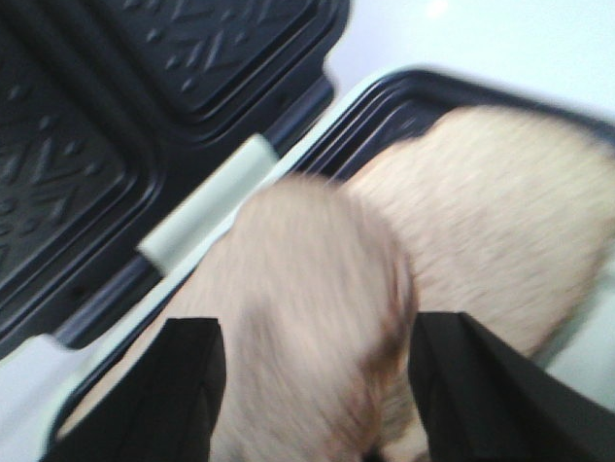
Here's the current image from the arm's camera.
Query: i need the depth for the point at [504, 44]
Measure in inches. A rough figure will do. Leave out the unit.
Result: 13
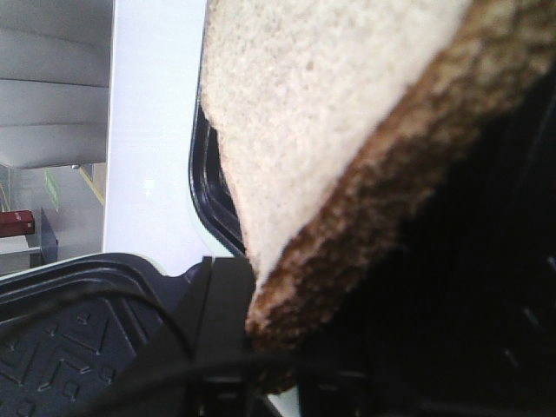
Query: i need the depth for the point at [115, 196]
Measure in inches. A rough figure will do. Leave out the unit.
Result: 19
